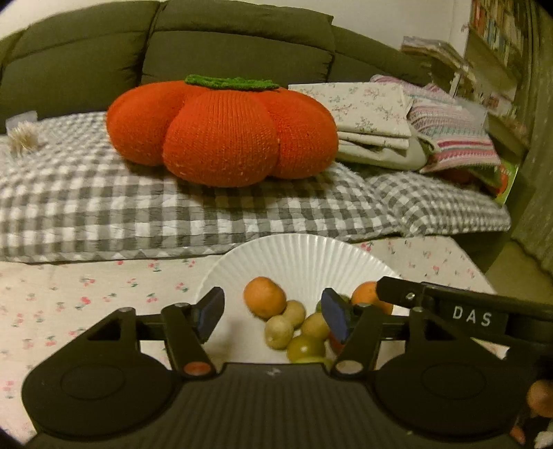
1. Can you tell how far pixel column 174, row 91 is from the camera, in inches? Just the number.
10.8
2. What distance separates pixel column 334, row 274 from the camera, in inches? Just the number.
10.6
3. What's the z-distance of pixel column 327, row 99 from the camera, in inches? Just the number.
22.1
